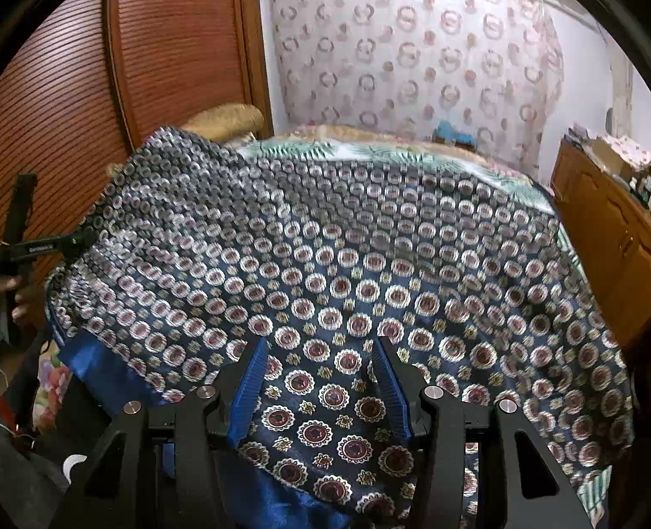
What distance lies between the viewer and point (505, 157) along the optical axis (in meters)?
1.476

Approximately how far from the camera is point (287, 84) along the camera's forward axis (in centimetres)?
183.9

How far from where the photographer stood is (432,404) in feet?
0.227

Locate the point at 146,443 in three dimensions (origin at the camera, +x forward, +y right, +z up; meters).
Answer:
(0.049, -0.051, -0.050)

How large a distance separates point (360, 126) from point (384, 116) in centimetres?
21.4

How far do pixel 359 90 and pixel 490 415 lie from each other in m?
2.105

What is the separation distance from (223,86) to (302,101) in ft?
3.782

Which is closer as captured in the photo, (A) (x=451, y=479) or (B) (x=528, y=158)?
(A) (x=451, y=479)

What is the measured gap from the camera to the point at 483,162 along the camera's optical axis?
3.530 ft

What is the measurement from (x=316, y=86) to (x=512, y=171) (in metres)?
1.551

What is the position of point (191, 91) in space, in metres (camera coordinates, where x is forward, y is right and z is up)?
(0.790, -0.516, 0.689)

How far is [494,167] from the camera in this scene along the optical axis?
1.038 meters

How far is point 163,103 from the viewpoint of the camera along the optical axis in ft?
2.276

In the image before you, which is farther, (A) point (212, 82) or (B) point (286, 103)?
(B) point (286, 103)

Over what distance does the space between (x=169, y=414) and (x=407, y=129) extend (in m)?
2.069

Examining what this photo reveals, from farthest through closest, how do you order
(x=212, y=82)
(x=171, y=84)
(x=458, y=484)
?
(x=212, y=82)
(x=171, y=84)
(x=458, y=484)

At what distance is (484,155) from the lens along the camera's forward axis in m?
1.554

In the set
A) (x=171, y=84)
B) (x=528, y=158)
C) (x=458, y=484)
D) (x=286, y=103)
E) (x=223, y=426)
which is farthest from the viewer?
(x=286, y=103)

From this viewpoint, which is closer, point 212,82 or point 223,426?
point 223,426

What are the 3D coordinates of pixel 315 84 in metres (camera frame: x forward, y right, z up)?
(1.765, -0.072, 1.422)

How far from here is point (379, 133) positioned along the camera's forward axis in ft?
6.021

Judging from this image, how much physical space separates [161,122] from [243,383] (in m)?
1.015

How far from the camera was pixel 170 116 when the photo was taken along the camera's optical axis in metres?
0.748
